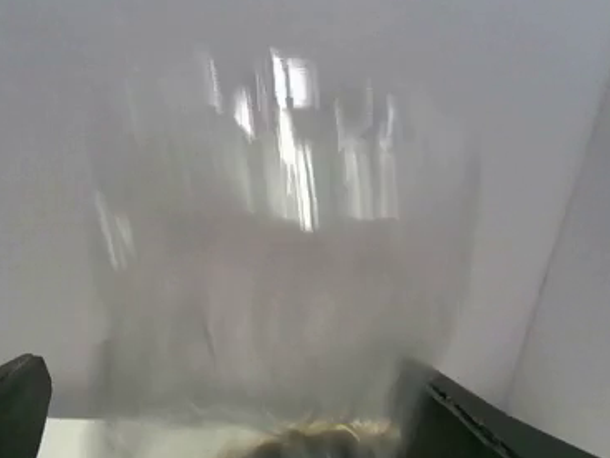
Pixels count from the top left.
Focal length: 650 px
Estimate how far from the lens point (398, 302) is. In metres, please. about 0.691 metres
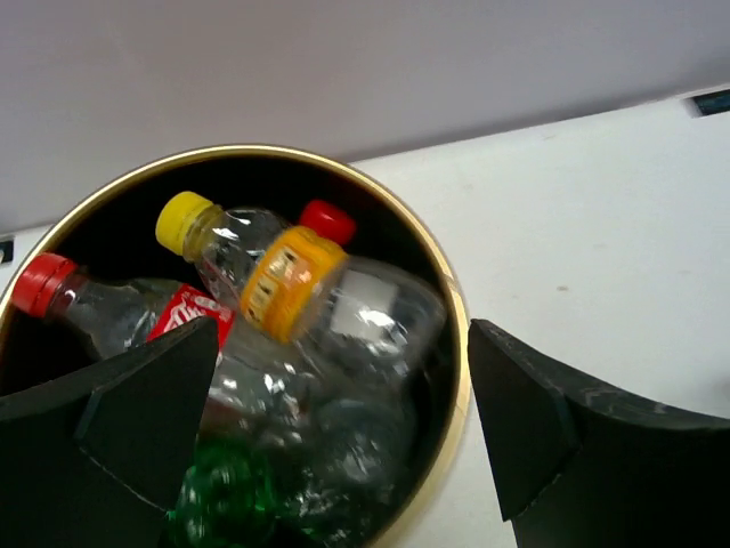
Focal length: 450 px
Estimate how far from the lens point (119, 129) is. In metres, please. about 0.428 metres
